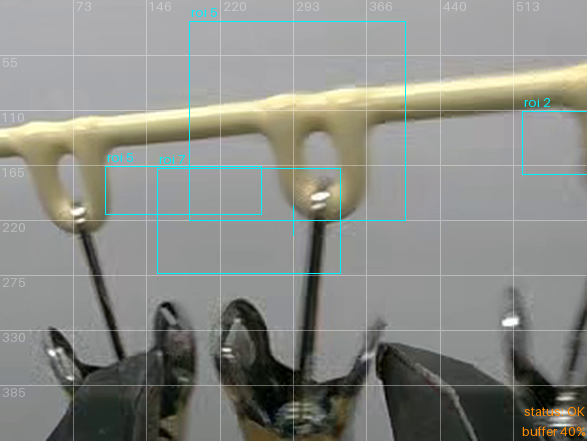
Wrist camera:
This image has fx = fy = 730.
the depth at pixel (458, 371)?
About 9.3 centimeters.
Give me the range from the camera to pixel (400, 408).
Estimated at 10.0 centimeters.
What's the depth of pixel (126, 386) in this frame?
Estimated at 8.3 centimeters.
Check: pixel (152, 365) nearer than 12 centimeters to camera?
Yes
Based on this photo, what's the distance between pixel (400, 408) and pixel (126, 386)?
roughly 3.9 centimeters
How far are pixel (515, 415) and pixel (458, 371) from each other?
About 1.4 centimeters, straight-line.
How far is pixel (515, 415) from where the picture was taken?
I'd say 7.9 centimeters.
